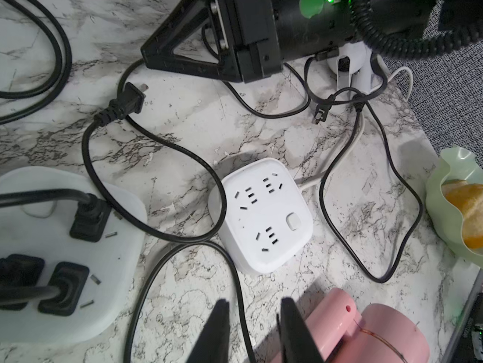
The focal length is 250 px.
If the picture were rotated 270 degrees clockwise, would the black plug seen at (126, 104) appear above or below the pink blow dryer?
below
Which direction, right or left, in the camera's frame, would you tell someone to slide the pink blow dryer so it sits level with the gripper side to side?
left
With a gradient filter shading the lower part of the frame, which of the white socket block seen at (266, 228) or the black plug receives heavier shading?
the white socket block
A point one quarter of the way from the black plug toward the white socket block seen at (266, 228) lies on which side of the black plug, left or right?
right
If the gripper ignored the item closer to the image's top edge, which of the white socket block seen at (266, 228) or the black plug would it pick?
the white socket block
